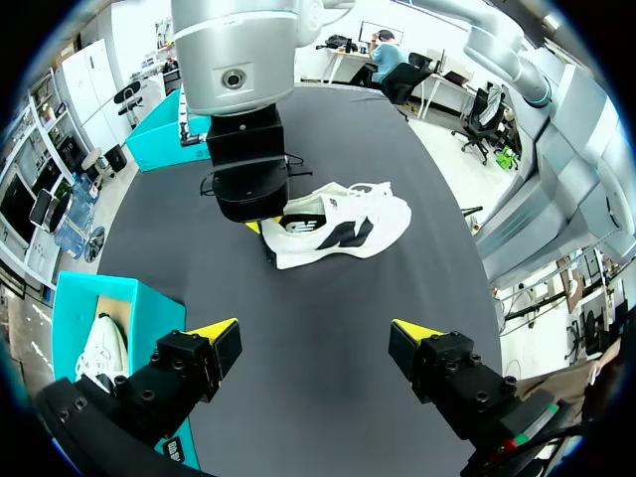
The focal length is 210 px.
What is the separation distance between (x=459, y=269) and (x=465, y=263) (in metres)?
0.030

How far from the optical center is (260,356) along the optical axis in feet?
0.950

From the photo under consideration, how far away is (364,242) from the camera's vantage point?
365 millimetres

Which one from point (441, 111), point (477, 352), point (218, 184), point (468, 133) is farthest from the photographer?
point (441, 111)

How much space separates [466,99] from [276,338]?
186.01 inches

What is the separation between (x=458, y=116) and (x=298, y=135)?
4.349 metres

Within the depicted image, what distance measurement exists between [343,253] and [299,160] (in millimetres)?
277

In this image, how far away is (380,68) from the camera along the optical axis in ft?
5.559

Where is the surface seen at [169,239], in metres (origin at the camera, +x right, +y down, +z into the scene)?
(-0.316, -0.008, 0.371)

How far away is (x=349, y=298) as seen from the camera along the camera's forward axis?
1.142 ft

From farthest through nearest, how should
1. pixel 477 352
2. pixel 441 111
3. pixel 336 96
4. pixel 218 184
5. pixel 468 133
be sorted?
pixel 441 111
pixel 468 133
pixel 336 96
pixel 477 352
pixel 218 184

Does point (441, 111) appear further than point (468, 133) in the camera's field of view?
Yes

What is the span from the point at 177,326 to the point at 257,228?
216 millimetres

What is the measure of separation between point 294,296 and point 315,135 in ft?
1.562

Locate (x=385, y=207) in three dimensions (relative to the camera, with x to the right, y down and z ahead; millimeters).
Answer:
(120, -64, 352)

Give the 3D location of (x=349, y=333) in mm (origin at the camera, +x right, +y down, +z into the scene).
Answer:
(54, 147, 319)

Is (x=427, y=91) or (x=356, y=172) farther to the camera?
(x=427, y=91)

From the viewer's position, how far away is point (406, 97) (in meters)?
1.855

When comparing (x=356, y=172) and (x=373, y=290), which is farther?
(x=356, y=172)

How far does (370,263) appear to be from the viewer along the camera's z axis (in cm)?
38.2

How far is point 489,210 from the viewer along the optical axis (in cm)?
159.6

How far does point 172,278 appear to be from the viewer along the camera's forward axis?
13.09 inches

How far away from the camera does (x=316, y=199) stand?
349 millimetres
